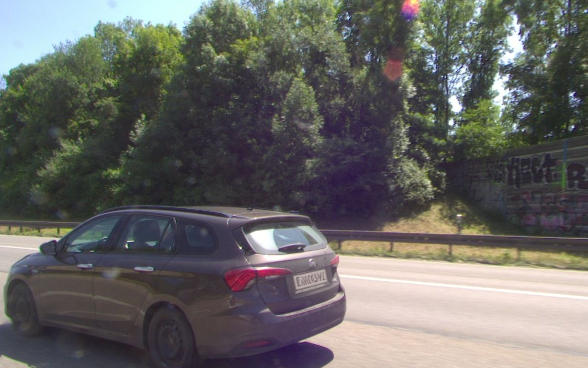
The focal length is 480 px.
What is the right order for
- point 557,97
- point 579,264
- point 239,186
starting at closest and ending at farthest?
1. point 579,264
2. point 557,97
3. point 239,186

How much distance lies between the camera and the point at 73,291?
5275mm

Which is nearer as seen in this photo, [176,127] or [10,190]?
[176,127]

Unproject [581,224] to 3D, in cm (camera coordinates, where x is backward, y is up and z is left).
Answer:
(-2016, -174, -1304)

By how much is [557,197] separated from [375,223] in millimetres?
8966

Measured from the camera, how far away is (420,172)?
26.4m

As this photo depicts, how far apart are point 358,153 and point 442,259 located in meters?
11.9

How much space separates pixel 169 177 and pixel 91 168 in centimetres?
936

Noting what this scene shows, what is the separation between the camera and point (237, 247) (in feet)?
14.1

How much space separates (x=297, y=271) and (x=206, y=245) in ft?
2.83

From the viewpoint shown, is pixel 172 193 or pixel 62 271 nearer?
pixel 62 271

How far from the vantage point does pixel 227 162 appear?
28649 millimetres

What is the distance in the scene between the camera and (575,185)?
20668mm

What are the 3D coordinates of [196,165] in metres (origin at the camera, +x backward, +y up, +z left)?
(-37.24, 1.30, 7.26)

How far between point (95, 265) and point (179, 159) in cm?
2809

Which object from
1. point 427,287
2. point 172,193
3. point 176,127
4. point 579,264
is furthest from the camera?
point 176,127

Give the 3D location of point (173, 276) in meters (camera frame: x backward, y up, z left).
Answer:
(-4.36, -0.80, 1.05)

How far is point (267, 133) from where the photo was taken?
102 feet

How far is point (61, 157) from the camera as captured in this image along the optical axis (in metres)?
42.8

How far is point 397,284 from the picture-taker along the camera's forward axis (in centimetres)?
907

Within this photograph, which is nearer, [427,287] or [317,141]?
[427,287]

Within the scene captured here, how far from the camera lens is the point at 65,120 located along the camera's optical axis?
48749 mm

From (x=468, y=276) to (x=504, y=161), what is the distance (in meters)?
17.4
